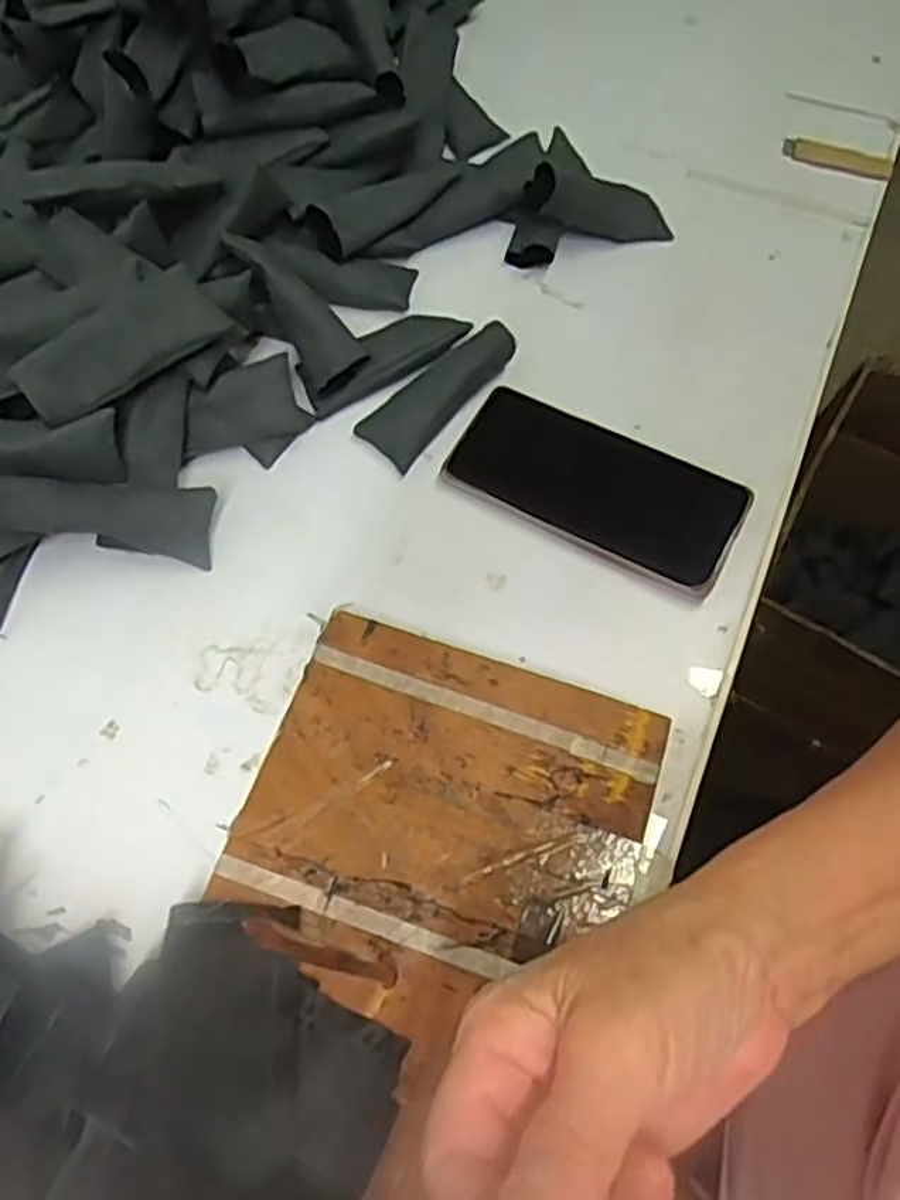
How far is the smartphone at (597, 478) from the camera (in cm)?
46.6
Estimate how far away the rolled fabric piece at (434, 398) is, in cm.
49.1
